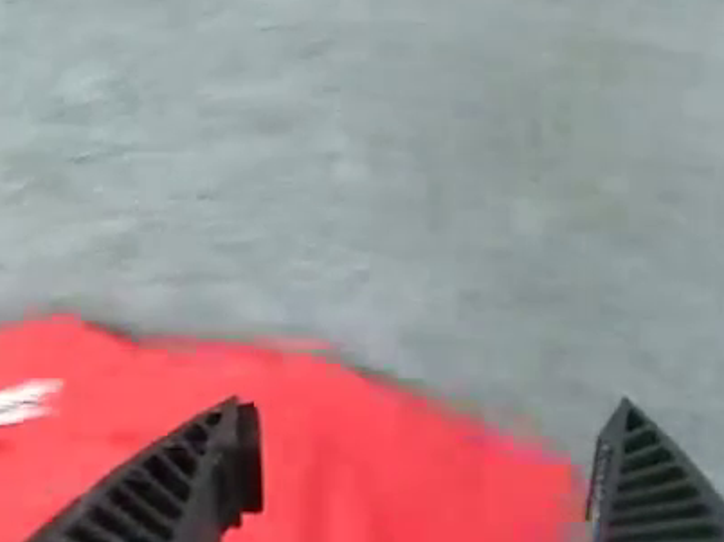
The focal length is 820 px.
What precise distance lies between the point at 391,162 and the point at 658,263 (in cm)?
9.3

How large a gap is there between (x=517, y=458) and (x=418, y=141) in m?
0.11

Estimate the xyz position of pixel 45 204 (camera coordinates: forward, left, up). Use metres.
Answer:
(0.276, 0.109, 0.023)

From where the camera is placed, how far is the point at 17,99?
0.28m

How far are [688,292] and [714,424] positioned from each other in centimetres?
4.2

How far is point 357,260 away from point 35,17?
14.4 cm

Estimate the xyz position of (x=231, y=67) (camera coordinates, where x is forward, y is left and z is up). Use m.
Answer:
(0.286, 0.046, 0.072)

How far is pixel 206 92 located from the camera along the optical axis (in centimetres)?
28.4

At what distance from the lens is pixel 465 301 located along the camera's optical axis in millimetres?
272

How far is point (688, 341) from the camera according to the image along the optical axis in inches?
10.71

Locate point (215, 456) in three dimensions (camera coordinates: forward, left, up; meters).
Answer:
(0.116, 0.021, -0.027)

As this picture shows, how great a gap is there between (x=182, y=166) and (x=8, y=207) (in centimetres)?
6.2

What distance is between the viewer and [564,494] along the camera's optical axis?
25.7cm

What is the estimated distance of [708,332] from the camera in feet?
0.89

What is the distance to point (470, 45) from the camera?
0.937 ft

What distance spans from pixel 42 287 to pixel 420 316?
0.13 meters

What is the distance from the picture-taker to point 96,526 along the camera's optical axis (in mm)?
96

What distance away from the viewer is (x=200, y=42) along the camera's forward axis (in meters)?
0.29
